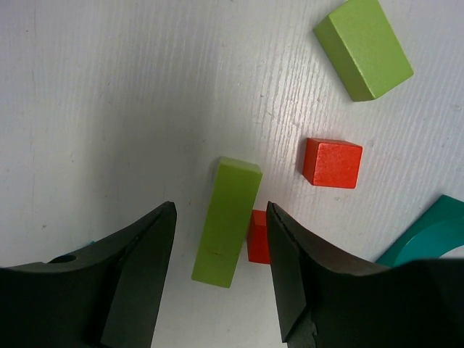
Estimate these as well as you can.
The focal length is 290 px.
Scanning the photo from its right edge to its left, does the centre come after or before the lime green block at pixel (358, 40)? After.
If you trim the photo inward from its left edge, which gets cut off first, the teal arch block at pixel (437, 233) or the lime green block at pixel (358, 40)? The lime green block.
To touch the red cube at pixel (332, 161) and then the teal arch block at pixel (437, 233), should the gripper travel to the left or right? Right.
